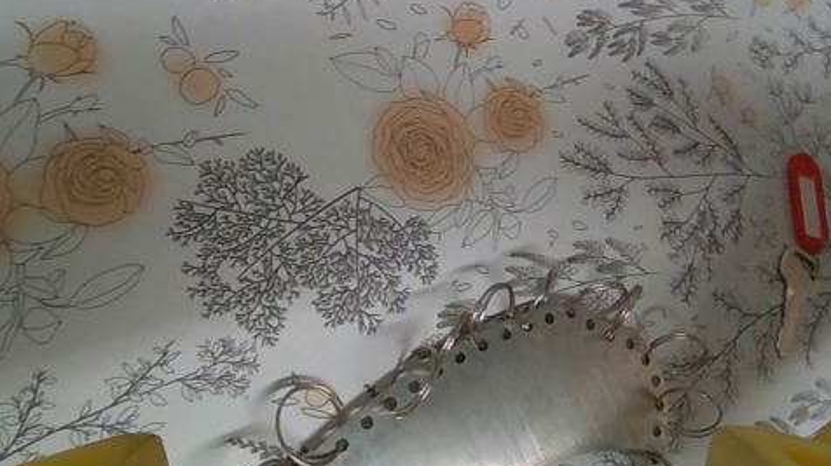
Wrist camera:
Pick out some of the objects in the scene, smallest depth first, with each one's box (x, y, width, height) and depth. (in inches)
- metal ring: [604, 284, 38, 56]; 10.3 in
- silver key: [775, 246, 44, 112]; 12.2 in
- red key tag: [787, 152, 42, 103]; 12.6 in

